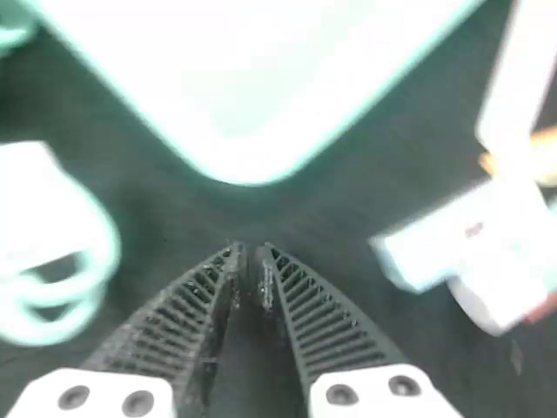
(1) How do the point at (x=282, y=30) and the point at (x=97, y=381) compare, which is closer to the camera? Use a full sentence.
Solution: From the camera's viewpoint, the closer of the point at (x=282, y=30) and the point at (x=97, y=381) is the point at (x=97, y=381).
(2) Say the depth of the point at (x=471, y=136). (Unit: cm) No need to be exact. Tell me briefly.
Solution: The point at (x=471, y=136) sits 16 cm from the camera.
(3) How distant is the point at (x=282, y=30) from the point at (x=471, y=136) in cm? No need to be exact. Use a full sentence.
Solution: The estimated distance from the point at (x=282, y=30) to the point at (x=471, y=136) is 9 cm.
